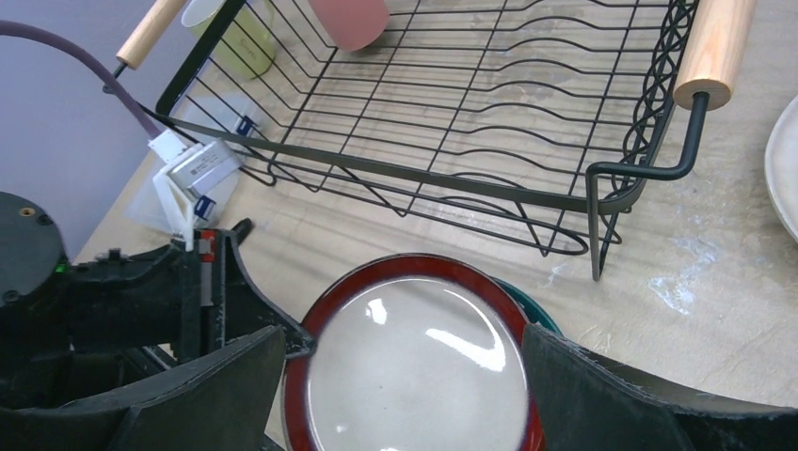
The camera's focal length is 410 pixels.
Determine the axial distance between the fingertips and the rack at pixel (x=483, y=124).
around 0.296 metres
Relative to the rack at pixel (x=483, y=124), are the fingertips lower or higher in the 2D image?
lower
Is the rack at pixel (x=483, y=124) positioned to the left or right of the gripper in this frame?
right
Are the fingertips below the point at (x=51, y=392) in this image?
no
